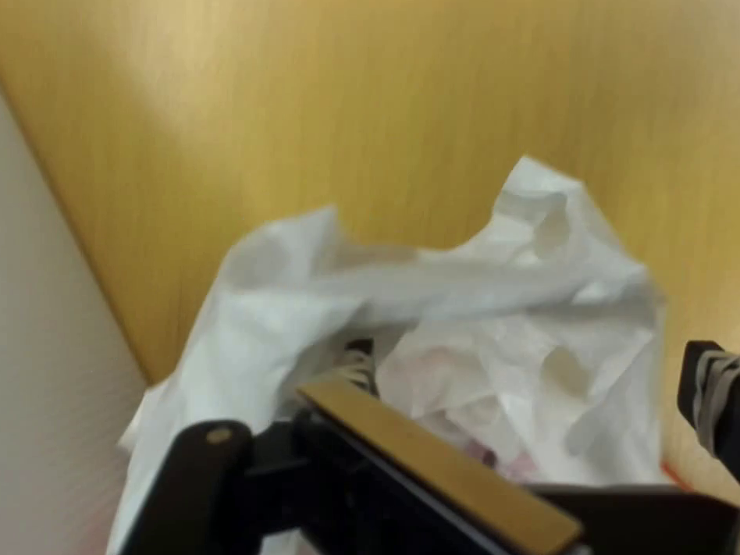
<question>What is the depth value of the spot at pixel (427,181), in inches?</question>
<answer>about 13.1 in</answer>
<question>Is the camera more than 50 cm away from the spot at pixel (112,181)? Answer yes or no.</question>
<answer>no</answer>
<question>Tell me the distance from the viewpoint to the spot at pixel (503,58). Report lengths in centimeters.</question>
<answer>about 31.7 cm</answer>
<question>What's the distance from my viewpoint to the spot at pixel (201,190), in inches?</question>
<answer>about 14.4 in</answer>
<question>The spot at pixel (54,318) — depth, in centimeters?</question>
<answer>about 33.5 cm</answer>
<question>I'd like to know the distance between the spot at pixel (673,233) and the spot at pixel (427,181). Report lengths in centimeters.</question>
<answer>about 14.1 cm</answer>
